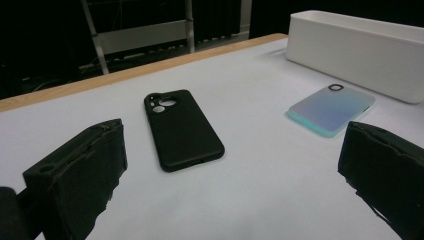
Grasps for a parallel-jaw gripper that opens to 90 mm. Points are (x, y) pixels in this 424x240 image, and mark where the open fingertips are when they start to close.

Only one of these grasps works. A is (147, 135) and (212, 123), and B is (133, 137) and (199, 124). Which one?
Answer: A

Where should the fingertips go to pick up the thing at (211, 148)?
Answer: [[146, 131], [208, 117]]

